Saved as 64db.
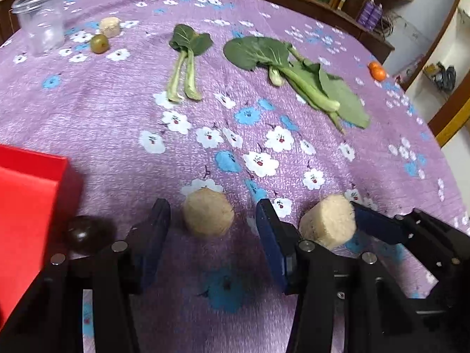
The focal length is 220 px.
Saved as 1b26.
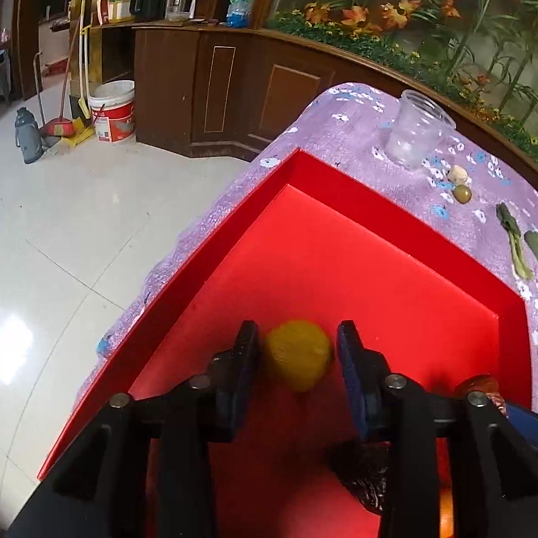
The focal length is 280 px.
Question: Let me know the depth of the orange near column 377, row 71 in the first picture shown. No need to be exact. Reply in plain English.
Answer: The distance from the camera to the orange near column 377, row 71 in the first picture shown is 35cm.

